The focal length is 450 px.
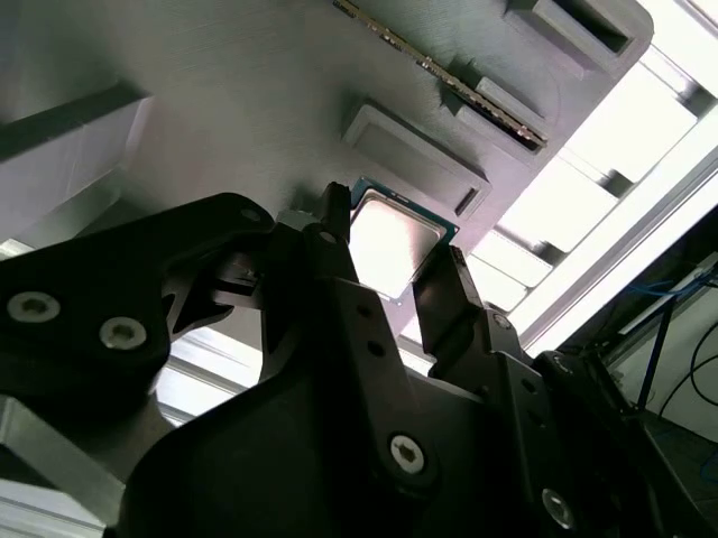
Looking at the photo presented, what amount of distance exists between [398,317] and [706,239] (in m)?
1.116

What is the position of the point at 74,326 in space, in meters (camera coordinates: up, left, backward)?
(-0.009, 0.041, -0.064)

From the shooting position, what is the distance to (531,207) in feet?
0.629

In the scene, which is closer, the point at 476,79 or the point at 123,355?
the point at 123,355

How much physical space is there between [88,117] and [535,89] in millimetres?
151

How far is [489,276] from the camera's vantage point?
21.1cm

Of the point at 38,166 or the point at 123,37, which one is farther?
the point at 123,37

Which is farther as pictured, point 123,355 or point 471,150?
point 471,150

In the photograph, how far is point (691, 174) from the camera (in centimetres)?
18.2

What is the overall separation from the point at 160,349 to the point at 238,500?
2.6 centimetres

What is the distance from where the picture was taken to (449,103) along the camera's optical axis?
0.512ft

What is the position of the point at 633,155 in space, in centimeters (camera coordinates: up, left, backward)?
(4.5, -11.2, -17.9)

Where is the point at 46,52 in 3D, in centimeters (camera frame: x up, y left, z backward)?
(7.7, 11.1, -15.7)

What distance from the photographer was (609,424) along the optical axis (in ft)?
0.318

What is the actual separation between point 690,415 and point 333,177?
1.555 meters

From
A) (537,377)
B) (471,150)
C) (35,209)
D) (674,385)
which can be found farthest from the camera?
(674,385)

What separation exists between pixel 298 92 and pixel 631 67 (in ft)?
0.388

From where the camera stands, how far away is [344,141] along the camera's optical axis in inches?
6.33

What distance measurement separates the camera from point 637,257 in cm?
20.2

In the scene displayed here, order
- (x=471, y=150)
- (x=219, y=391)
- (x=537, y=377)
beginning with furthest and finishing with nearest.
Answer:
1. (x=219, y=391)
2. (x=471, y=150)
3. (x=537, y=377)

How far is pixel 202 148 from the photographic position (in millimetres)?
174

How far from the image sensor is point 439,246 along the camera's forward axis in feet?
0.489

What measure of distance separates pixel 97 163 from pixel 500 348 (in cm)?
14.4
